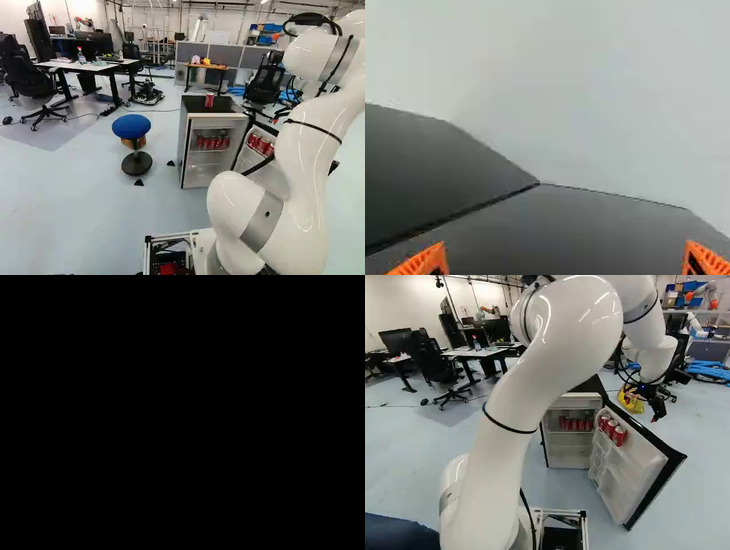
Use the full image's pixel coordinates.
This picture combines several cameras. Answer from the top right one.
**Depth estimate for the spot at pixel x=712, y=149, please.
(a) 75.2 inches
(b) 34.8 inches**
(b)

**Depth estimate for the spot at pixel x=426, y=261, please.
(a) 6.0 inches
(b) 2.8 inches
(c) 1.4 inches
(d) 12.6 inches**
(a)

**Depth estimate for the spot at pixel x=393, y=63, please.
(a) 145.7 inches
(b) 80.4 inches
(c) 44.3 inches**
(c)

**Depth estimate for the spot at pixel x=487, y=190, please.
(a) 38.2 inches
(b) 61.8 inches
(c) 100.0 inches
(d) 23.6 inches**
(d)

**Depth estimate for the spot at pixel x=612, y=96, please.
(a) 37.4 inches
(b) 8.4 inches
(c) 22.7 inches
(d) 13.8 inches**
(a)

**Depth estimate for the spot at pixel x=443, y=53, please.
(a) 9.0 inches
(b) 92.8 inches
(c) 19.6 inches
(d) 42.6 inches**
(d)

